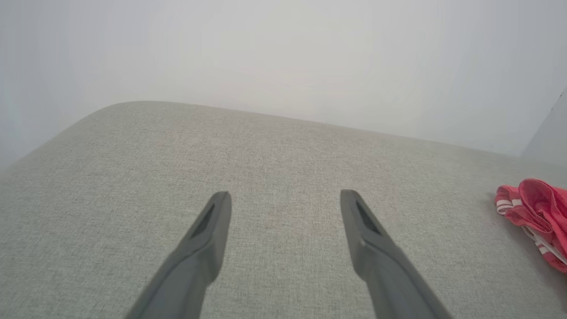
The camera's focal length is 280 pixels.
the surface at (89, 42) z-depth:
0.620 metres
the surface at (309, 220) range from camera:
0.274 metres
direct distance the surface at (254, 51)–the surface at (89, 42):
0.369 metres
